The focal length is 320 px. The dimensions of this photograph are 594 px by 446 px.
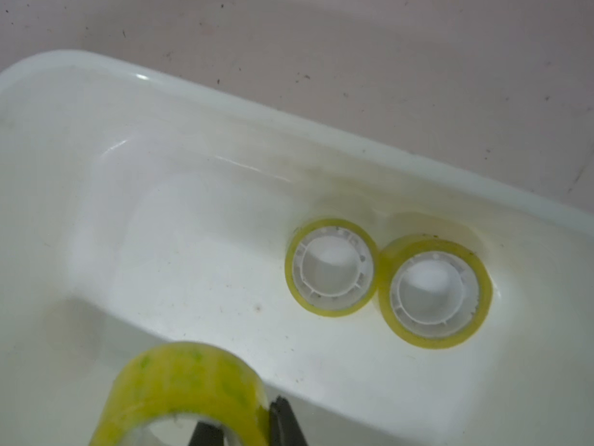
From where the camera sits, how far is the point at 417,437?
177mm

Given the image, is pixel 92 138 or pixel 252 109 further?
pixel 92 138

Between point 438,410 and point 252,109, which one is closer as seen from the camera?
point 252,109

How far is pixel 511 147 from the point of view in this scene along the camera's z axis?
0.542ft

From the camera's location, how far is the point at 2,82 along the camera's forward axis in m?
0.098

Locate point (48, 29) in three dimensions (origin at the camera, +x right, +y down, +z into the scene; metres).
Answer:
(-0.136, -0.099, 0.160)

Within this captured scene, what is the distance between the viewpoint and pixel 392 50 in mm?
161

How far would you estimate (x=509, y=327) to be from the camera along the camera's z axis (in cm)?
17.2

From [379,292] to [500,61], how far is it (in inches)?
4.26

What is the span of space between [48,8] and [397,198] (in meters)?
0.206

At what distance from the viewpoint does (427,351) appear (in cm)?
17.3

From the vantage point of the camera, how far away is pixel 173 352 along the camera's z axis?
7.4cm

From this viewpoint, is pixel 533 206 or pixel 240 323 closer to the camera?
pixel 533 206

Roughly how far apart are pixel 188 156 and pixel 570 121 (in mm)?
173

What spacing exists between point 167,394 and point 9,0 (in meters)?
0.220

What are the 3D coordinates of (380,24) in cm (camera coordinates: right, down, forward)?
(3.6, -8.5, 16.0)

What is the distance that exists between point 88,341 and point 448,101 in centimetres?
22.6

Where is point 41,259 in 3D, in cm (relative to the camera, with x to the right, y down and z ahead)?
(-13.6, 1.8, 15.1)

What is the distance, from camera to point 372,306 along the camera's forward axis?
0.560ft

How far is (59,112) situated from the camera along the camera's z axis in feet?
0.413

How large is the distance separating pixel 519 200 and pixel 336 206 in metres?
0.074
